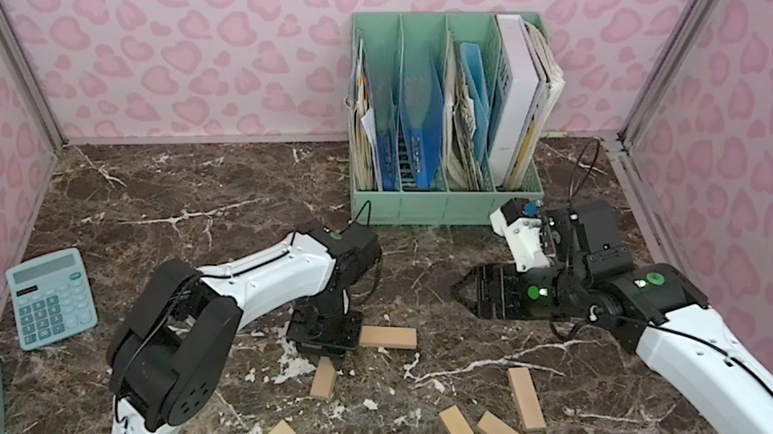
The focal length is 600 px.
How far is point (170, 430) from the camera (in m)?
0.569
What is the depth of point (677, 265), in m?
1.081
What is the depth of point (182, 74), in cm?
115.0
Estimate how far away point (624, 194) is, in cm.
116.1
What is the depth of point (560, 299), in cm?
65.8
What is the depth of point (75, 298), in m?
0.985
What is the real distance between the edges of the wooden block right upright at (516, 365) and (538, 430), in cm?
9.3
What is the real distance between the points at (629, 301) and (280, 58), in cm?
76.6
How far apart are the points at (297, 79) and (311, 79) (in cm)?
2.7
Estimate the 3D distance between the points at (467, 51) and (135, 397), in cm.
75.1
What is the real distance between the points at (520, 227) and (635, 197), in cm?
56.3
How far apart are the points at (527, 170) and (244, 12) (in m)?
0.583
